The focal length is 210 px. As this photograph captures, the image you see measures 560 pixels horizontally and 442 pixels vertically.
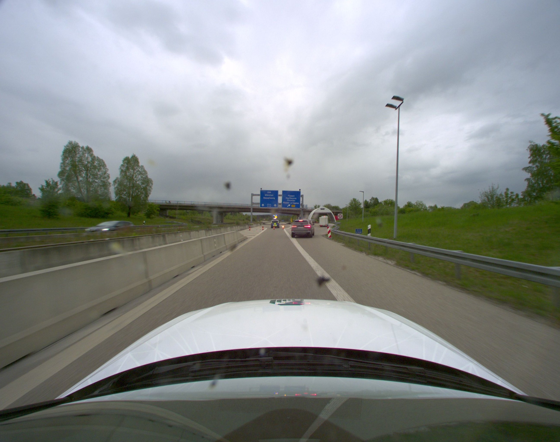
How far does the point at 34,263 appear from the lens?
5816 mm

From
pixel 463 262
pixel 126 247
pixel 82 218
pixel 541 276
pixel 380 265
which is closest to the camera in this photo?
pixel 541 276

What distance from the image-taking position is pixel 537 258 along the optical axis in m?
7.11

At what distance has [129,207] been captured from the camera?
1897 inches

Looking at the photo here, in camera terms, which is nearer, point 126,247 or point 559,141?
point 126,247

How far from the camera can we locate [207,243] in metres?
8.83

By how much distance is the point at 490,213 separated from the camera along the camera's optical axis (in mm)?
16460

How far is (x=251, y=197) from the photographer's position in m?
61.3

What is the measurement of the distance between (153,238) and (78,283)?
9.25m

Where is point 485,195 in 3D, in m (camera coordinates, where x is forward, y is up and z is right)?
(26.17, 3.03, 25.14)

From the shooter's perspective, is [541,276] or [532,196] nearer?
[541,276]

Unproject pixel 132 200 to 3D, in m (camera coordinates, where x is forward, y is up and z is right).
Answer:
(46.04, 4.15, -33.20)

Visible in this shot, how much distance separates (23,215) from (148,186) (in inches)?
928

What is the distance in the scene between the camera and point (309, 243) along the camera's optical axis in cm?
1428

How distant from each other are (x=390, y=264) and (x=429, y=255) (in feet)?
4.12

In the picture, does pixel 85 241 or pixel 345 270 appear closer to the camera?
pixel 345 270

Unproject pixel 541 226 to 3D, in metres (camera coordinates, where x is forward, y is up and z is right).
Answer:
(10.40, -0.34, 12.81)

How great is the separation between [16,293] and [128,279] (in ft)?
5.88

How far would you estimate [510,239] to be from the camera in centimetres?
960

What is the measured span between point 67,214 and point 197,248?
42324 millimetres

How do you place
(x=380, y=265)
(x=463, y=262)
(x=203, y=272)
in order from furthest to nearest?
(x=380, y=265)
(x=203, y=272)
(x=463, y=262)

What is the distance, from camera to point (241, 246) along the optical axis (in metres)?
13.1

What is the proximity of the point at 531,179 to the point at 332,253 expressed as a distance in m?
41.3
